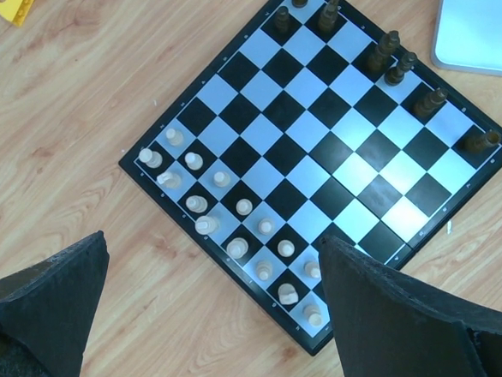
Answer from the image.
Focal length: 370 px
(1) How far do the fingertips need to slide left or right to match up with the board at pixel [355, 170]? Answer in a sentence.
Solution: I need to move sideways to line up with the board at pixel [355, 170], and the move is 0.137 meters to the right.
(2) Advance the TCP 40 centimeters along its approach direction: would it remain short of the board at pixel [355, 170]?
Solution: no
